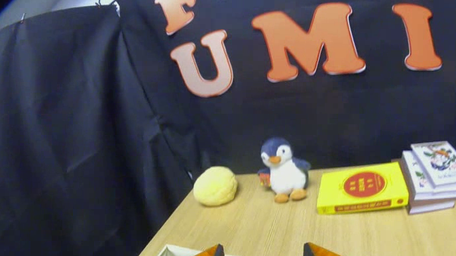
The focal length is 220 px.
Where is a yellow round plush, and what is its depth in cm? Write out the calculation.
Position in the image: (215, 186)
Edge pixels: (193, 186), (237, 186)
Span in pixels = 237 - 193 = 44 px
Real span ≈ 16.2 cm
Distance = focal length × real span / span in pixels = 220 × 16.2 / 44 = 81.0 cm
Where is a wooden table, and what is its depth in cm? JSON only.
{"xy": [426, 250], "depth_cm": 37.0}
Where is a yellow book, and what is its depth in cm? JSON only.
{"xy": [361, 188], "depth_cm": 59.5}
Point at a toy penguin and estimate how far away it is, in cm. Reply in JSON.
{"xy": [284, 170], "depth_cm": 70.9}
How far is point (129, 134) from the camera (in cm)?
101.2
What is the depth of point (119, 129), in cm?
97.0
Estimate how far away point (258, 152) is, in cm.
101.4
